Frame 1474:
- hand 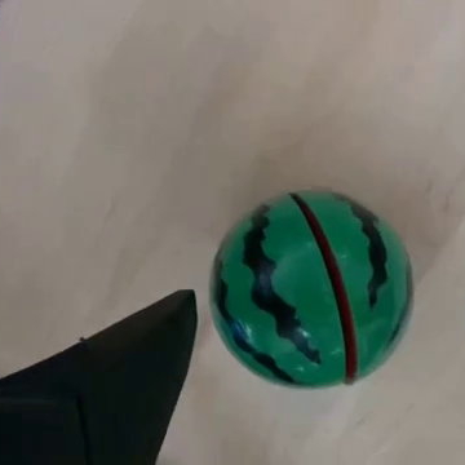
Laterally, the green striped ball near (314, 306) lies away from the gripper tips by 0.4 cm to the left.
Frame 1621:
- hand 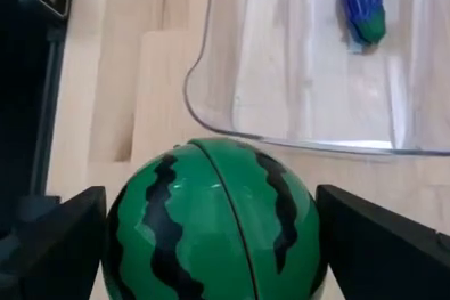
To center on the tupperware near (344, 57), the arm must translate right.
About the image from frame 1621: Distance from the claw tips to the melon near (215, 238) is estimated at 3.3 cm.
